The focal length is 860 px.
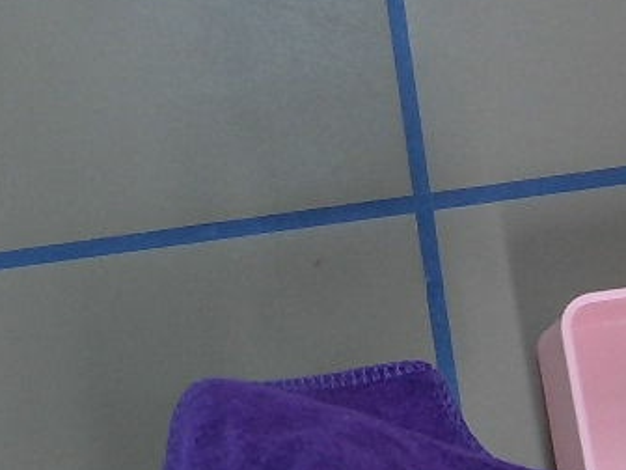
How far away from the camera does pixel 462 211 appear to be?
0.479 m

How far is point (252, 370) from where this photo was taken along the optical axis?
471mm

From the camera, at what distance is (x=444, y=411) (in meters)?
0.243

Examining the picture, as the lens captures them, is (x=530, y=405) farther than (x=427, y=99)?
No

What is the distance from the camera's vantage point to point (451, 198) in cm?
48.1

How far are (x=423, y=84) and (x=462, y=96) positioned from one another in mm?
23

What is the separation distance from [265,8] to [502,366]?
244mm

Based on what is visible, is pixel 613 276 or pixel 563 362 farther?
pixel 613 276

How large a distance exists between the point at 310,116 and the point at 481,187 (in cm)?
10.5

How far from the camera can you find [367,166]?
1.595ft

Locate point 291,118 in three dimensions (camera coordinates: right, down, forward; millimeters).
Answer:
(-12, -66, 493)

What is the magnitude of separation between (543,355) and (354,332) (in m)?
0.100

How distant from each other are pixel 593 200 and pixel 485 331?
95 mm

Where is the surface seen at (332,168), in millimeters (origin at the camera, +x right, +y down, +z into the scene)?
(11, -37, 487)

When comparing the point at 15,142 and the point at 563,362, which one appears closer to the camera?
the point at 563,362

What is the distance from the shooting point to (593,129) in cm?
48.4

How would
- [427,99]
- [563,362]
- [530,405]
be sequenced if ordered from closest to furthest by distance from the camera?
[563,362] → [530,405] → [427,99]

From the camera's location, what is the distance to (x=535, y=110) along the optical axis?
1.597 feet

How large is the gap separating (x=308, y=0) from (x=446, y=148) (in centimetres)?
11.8

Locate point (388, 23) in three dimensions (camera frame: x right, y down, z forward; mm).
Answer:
(44, -122, 500)

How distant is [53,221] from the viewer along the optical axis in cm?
49.0

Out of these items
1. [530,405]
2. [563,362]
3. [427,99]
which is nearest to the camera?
[563,362]

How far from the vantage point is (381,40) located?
1.634 ft
